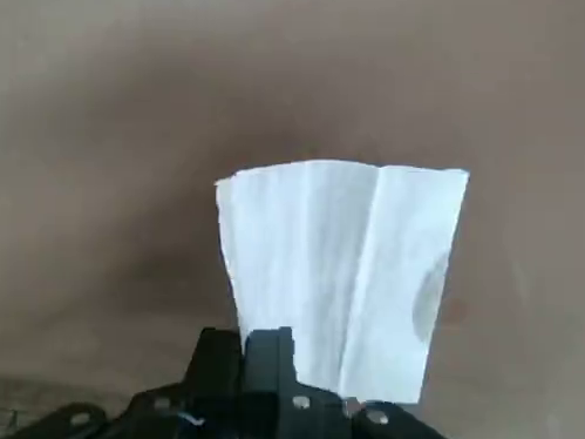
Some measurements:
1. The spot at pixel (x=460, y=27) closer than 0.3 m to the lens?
yes
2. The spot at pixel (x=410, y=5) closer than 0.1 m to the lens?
no
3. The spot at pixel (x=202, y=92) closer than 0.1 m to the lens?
no
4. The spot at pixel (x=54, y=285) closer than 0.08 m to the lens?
no
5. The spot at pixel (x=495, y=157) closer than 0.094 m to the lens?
no
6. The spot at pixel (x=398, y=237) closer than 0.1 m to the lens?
no
